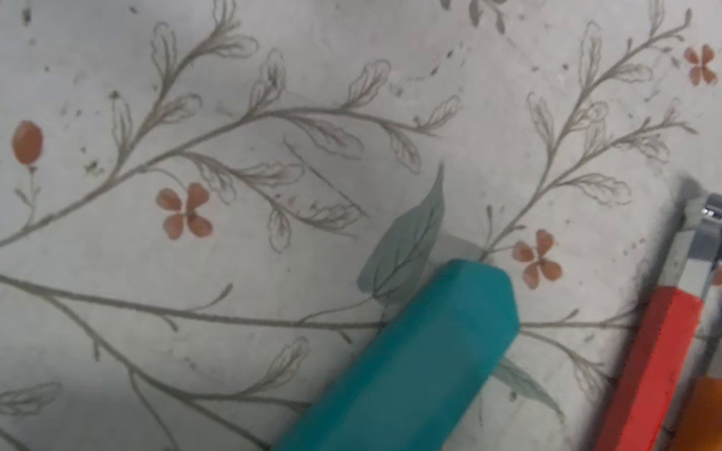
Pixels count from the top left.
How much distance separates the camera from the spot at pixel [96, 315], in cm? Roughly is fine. 10 centimetres
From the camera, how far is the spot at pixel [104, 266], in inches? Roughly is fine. 4 inches
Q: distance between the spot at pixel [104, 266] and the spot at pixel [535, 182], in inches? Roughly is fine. 4 inches
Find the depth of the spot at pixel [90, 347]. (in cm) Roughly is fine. 9 centimetres
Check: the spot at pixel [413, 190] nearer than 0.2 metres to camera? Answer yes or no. yes
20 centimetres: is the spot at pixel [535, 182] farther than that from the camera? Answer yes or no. no
